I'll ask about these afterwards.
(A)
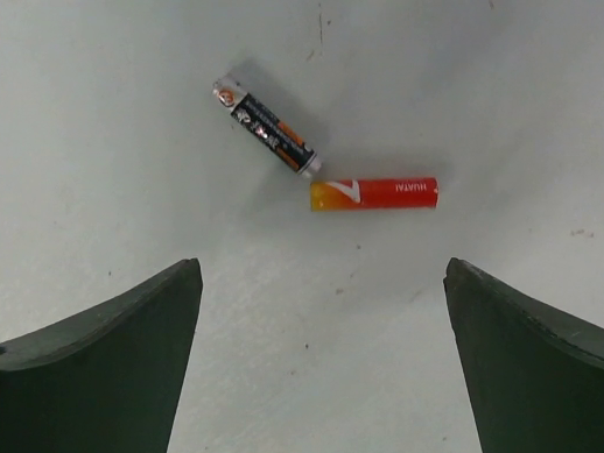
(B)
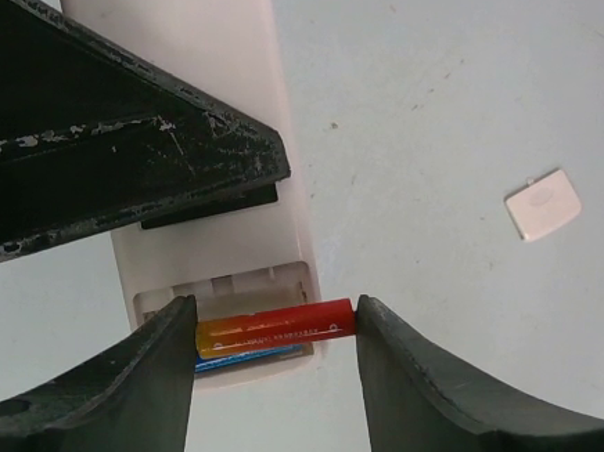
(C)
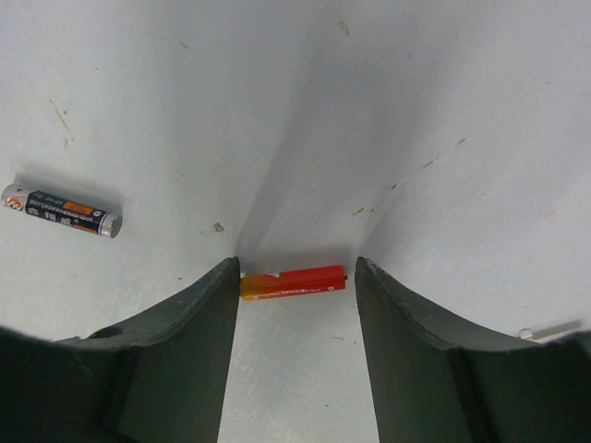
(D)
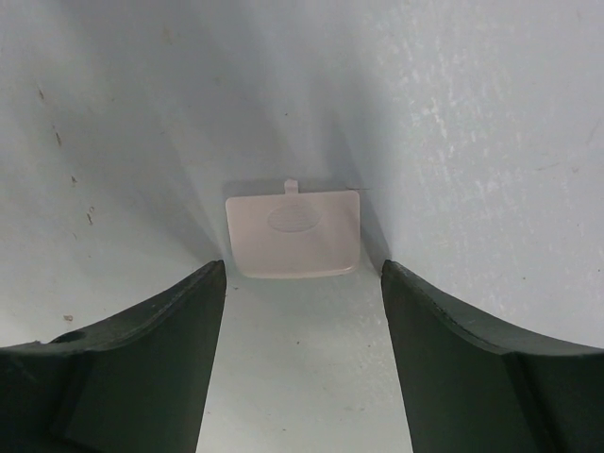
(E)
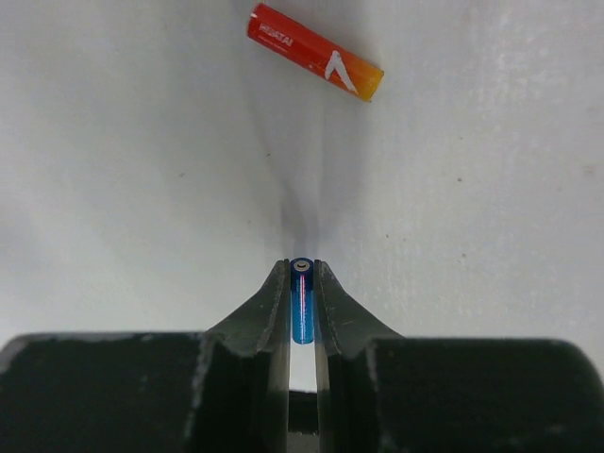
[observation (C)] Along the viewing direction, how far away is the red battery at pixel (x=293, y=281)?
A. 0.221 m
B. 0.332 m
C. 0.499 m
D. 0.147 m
D
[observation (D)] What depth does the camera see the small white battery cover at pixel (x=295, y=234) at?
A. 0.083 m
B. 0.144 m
B
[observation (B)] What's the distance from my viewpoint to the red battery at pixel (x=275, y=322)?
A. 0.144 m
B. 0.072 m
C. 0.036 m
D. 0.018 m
A
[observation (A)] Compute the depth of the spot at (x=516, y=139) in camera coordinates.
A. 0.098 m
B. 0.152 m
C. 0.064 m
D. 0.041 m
B
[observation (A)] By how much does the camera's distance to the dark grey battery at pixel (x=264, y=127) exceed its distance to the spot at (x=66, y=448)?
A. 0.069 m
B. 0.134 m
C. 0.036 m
A
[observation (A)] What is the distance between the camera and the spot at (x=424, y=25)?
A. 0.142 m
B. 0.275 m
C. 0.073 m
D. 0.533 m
A
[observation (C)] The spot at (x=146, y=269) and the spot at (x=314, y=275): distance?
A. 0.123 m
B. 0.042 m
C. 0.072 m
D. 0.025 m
C
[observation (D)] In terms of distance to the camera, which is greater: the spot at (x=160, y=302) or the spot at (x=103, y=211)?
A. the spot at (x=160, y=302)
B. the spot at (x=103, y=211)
B
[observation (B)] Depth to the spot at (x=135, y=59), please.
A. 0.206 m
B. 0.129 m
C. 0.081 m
B
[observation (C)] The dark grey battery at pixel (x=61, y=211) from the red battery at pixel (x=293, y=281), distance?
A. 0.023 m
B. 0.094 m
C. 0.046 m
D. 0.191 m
B
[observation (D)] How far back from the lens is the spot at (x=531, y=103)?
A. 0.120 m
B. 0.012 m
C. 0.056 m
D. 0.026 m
A
